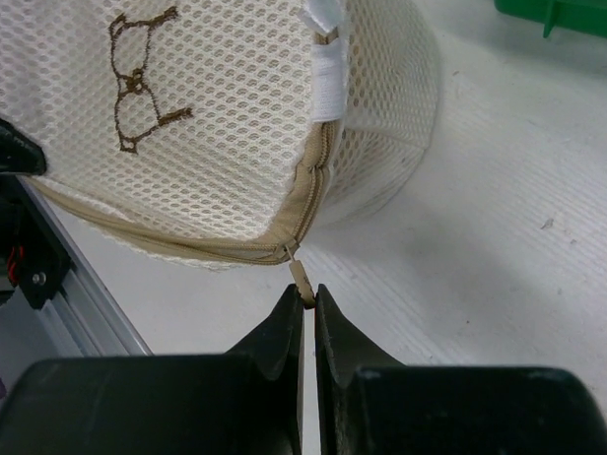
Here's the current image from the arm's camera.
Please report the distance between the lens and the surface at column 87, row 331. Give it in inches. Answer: 14.6 in
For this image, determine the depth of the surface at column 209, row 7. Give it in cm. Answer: 14.0 cm
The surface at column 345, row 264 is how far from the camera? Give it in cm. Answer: 25.4 cm
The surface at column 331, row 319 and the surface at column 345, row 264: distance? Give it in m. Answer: 0.154 m
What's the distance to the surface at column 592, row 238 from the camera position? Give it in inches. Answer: 7.5 in
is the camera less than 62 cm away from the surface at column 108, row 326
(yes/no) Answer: Yes
